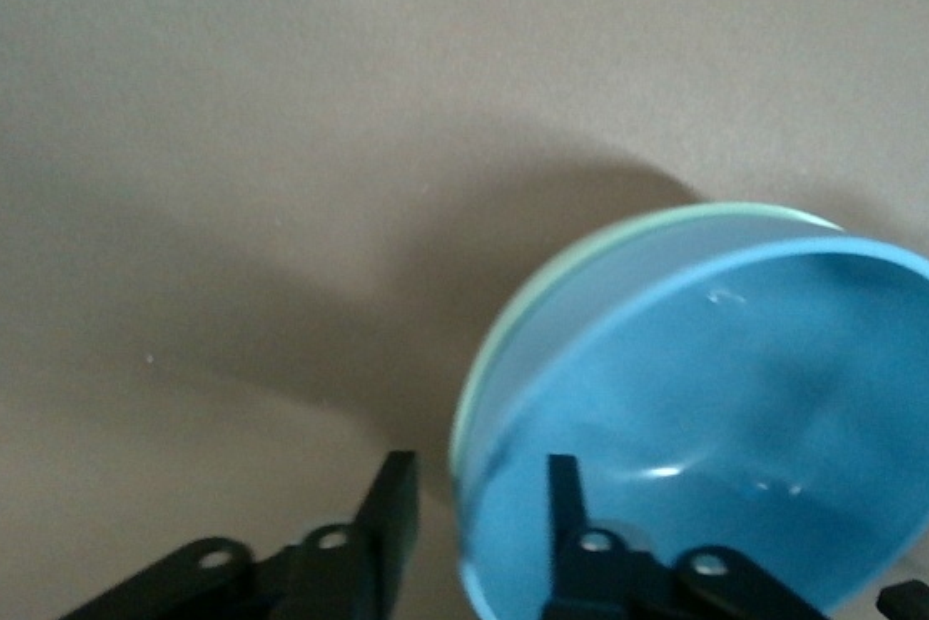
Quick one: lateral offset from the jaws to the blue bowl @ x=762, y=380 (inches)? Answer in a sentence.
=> To be in line with the blue bowl @ x=762, y=380, the fingertips should slide 3.4 inches right.
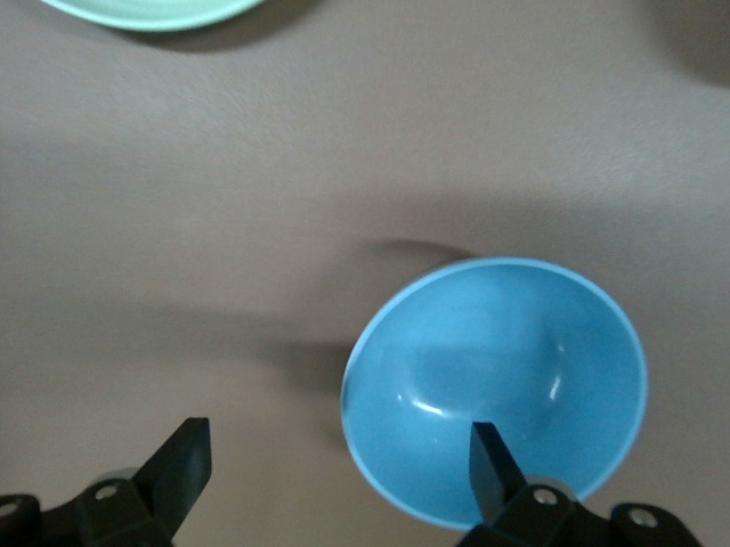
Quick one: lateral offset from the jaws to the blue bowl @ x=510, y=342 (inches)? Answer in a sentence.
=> To be in line with the blue bowl @ x=510, y=342, the fingertips should slide 3.4 inches right.
